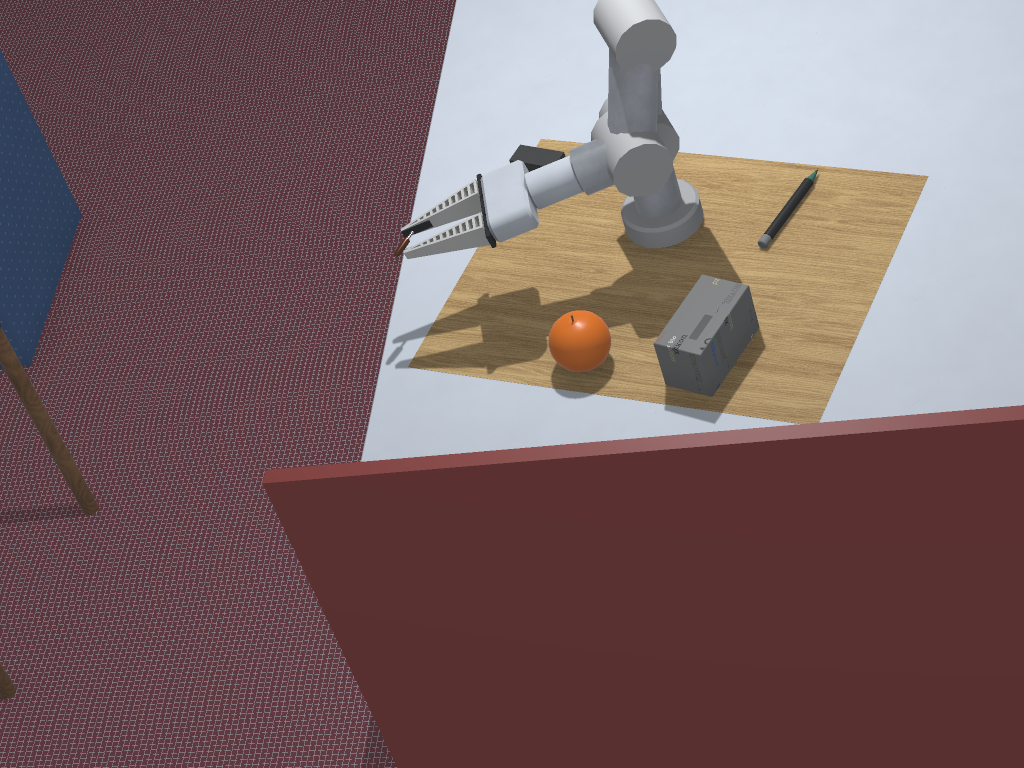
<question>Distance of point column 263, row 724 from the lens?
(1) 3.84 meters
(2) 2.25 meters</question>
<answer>(1) 3.84 meters</answer>
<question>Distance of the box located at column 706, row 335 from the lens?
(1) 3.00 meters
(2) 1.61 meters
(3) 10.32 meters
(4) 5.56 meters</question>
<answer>(1) 3.00 meters</answer>
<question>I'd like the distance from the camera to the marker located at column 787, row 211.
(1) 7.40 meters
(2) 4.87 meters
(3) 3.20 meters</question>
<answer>(3) 3.20 meters</answer>
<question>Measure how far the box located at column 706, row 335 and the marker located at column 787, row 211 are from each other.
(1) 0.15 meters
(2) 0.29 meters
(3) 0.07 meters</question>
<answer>(2) 0.29 meters</answer>
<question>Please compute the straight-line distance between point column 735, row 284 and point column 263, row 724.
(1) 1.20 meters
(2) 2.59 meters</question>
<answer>(1) 1.20 meters</answer>
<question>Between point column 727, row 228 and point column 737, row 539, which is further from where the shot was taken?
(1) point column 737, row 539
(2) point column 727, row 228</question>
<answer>(2) point column 727, row 228</answer>
